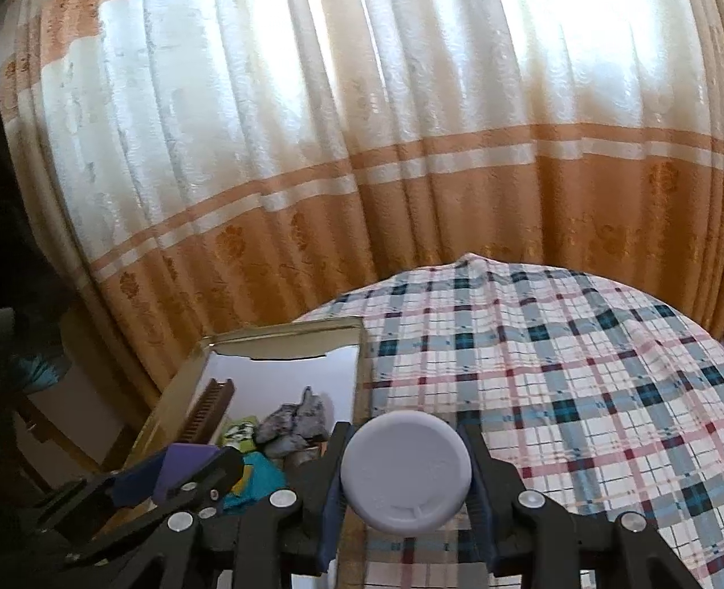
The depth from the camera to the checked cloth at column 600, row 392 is 0.237 m.
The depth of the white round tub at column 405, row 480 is 0.082 m.
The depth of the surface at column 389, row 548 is 0.183 m.
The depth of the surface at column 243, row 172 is 0.719 m.
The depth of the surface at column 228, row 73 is 0.537 m.
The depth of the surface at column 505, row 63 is 0.428 m.
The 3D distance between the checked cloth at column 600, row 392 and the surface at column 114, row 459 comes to 1.607 m.
